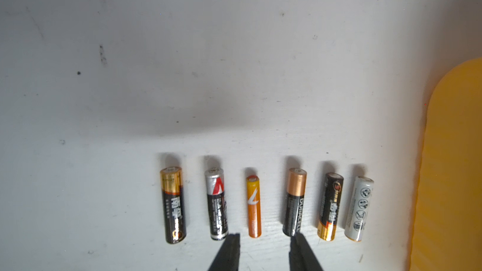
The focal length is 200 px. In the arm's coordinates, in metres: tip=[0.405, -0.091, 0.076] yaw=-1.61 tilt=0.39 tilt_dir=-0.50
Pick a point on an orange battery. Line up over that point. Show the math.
Orange battery: at (253, 206)
Spot straight below the gripper: (253, 192)
Gap right in the picture ≈ -0.001 m
Gap up in the picture ≈ -0.011 m
Picture right, in the arm's axes = (cos(yaw), sin(yaw)) = (cos(-1.61), sin(-1.61)) = (-0.039, -0.999)
Picture up, in the arm's axes = (-sin(yaw), cos(yaw)) = (0.999, -0.039)
Move = gap right · picture right + gap up · picture up = -0.001 · (-0.039, -0.999) + (-0.011) · (0.999, -0.039) = (-0.011, 0.001) m
Goal = tip + move = (0.405, -0.091) + (-0.011, 0.001) = (0.394, -0.090) m
Length of the move = √((-0.011)² + 0.001²) = 0.011 m
Lined up already (within 0.02 m)? 0.011 < 0.02, so yes
